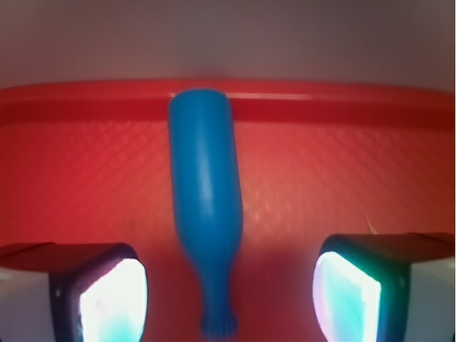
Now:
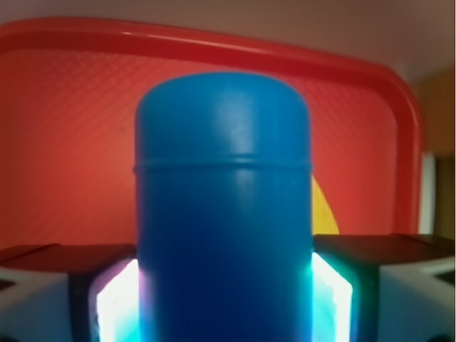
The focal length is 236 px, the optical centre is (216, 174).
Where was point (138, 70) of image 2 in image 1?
[155, 140]
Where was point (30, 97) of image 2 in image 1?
[30, 181]
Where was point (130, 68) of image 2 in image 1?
[146, 137]
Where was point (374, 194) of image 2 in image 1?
out of view
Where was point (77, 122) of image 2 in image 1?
[81, 210]
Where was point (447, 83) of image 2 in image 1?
out of view
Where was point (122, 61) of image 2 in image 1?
[136, 130]
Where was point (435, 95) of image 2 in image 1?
out of view
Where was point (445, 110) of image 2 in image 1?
out of view
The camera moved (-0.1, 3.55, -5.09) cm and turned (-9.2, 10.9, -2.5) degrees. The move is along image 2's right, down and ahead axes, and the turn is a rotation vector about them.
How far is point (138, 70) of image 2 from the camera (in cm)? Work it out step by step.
In image 1: (155, 140)
Lens distortion: small
Without the rotation = (155, 140) rotated by (9.2, -10.9, 2.5) degrees = (103, 92)
Disparity in x = 103 - 138 = -35 px
Pixels from centre = 103 - 216 = -113 px
Depth = (focal length * move right - pixels from centre * move ahead) / disparity = (236 * (-0.1) - (-113) * (-5.09)) / (-35) = (-23.6 - 575.17) / (-35) = -598.77 / (-35) = 17.1 cm
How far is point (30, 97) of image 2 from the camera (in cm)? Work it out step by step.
In image 1: (30, 181)
Lens distortion: too large to triangulate
Depth ≈ 16.5 cm
